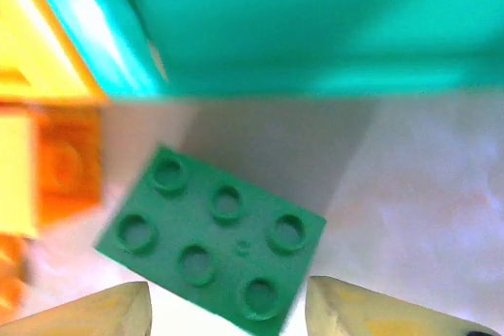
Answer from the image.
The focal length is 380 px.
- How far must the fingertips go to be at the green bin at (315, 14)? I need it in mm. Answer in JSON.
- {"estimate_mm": 68}
